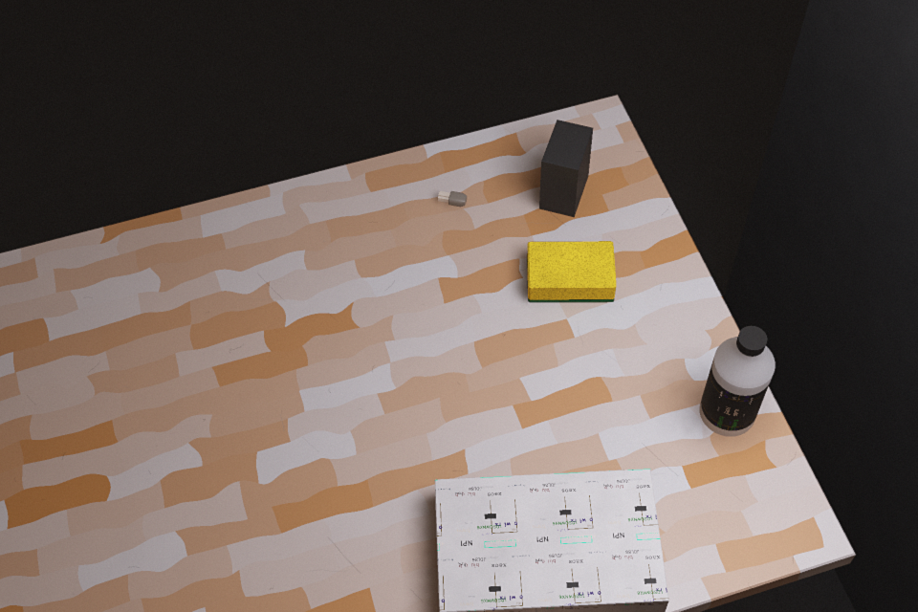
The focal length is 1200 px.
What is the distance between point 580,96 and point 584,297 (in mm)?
1340

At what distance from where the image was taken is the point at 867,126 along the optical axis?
1.588 m

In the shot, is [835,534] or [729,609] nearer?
[835,534]

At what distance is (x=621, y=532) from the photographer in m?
1.279

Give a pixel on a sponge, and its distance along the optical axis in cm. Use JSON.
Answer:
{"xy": [571, 272], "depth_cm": 146.8}

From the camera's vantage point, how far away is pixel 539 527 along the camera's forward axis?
1.284m

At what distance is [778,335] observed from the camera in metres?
2.069

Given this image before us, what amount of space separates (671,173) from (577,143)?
114.8cm

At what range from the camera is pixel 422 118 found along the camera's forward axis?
2.705 m

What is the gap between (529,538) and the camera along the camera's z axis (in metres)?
1.278

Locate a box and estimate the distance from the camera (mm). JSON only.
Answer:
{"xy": [565, 167], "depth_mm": 1480}

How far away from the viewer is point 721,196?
256.1cm

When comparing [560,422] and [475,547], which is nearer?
[475,547]

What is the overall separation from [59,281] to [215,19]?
4.987ft

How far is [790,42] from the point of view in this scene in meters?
2.798

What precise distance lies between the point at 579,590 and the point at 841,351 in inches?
31.15

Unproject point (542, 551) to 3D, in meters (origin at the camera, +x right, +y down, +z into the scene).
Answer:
(0.089, 0.260, 1.270)

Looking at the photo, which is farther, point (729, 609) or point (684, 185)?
point (684, 185)

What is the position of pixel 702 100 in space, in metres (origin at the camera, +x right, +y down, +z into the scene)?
(0.550, -0.463, 2.709)
